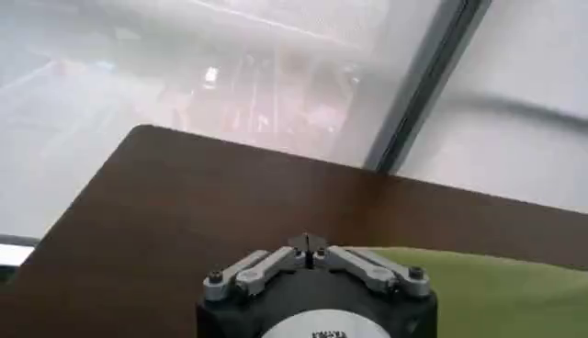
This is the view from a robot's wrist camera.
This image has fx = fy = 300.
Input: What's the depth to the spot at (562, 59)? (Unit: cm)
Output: The spot at (562, 59) sits about 62.3 cm away.
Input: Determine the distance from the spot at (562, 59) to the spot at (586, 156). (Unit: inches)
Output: Looks like 11.9 in.
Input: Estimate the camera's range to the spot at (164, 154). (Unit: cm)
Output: That's 47.3 cm.
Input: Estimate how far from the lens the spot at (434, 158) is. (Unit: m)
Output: The camera is 0.772 m from the spot at (434, 158).
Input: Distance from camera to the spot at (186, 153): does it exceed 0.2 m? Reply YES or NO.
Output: YES.
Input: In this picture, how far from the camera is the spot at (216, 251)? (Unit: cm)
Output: The depth is 35.9 cm.
